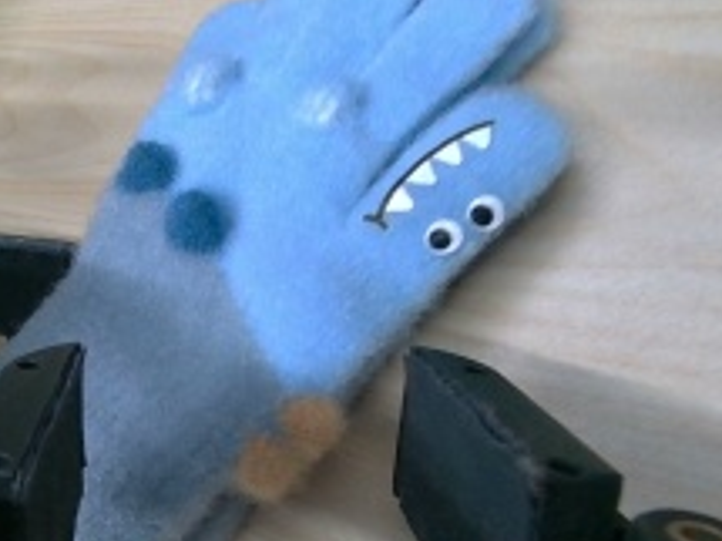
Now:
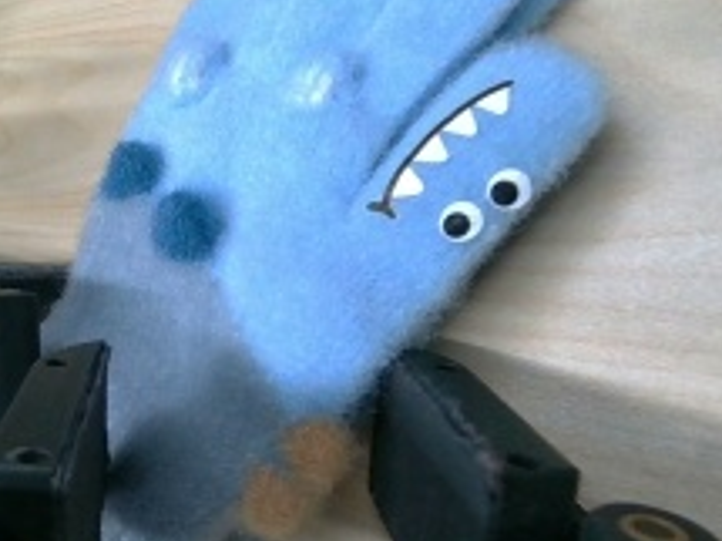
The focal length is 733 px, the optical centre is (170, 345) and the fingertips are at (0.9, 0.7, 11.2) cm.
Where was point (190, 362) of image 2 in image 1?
[193, 341]
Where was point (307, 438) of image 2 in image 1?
[301, 411]
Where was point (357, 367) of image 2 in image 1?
[348, 353]
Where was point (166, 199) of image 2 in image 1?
[182, 196]
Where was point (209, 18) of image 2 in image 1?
[223, 37]
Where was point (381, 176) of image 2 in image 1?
[376, 192]
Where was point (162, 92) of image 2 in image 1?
[178, 100]
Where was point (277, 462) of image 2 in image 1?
[273, 430]
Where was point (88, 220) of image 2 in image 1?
[100, 209]
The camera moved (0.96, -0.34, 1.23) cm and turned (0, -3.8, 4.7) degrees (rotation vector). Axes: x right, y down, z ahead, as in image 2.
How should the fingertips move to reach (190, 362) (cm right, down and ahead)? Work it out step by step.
Same point in image 1: (193, 341)
Lens distortion: small
Corrected for the turn = (193, 341) rotated by (0, 3.8, -4.7) degrees = (241, 337)
Disparity in x = 241 - 190 = 51 px
Pixels from centre = 241 - 170 = 71 px
Depth = (focal length * move right - pixels from centre * move ahead) / disparity = (733 * 0.96 - 71 * 1.23) / 51 = (703.68 - 87.33) / 51 = 616.35 / 51 = 12.1 cm
Right of the camera = (x - centre x) * depth / focal length = (190 - 170) * 12.1 / 733 = 0.3 cm
Down from the camera = (y - centre y) * depth / focal length = (362 - 345) * 12.1 / 733 = 0.3 cm
From the fingertips = (right, down, depth) - fingertips = (0.3, 0.3, 12.1) - (0.9, 0.7, 11.2) = (-0.6, -0.4, 0.9) cm
Between the fingers? maybe
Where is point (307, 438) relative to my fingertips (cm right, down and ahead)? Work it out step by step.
Same point in image 1: (301, 411)
Lens distortion: small
Corrected for the turn = (301, 411) rotated by (0, 3.8, -4.7) degrees = (357, 399)
Disparity in x = 357 - 307 = 50 px
Pixels from centre = 357 - 170 = 187 px
Depth = (focal length * move right - pixels from centre * move ahead) / disparity = (733 * 0.96 - 187 * 1.23) / 50 = (703.68 - 230.01) / 50 = 473.67 / 50 = 9.5 cm
Right of the camera = (x - centre x) * depth / focal length = (307 - 170) * 9.5 / 733 = 1.8 cm
Down from the camera = (y - centre y) * depth / focal length = (438 - 345) * 9.5 / 733 = 1.2 cm
From the fingertips = (right, down, depth) - fingertips = (1.8, 1.2, 9.5) - (0.9, 0.7, 11.2) = (0.9, 0.5, -1.7) cm
Between the fingers? yes
